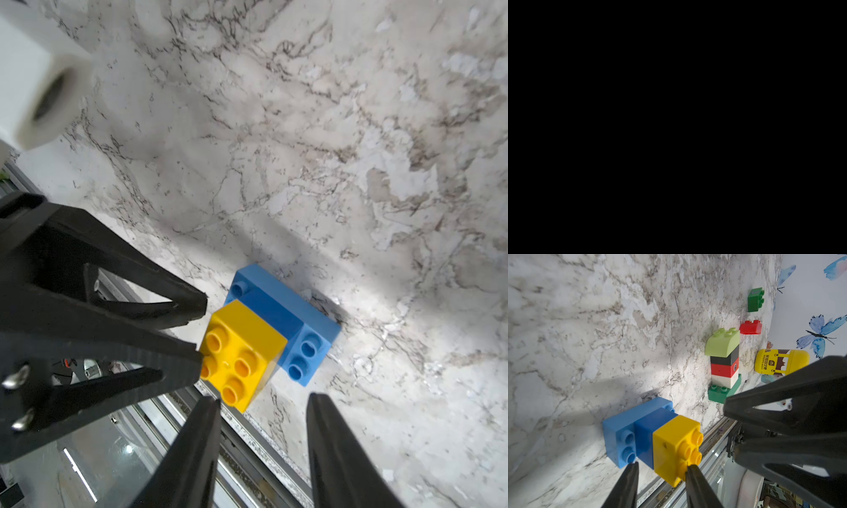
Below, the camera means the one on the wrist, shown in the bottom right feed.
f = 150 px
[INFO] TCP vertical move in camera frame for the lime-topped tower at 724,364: up
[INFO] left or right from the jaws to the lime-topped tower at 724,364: right
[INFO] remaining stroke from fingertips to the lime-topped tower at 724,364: 150 millimetres
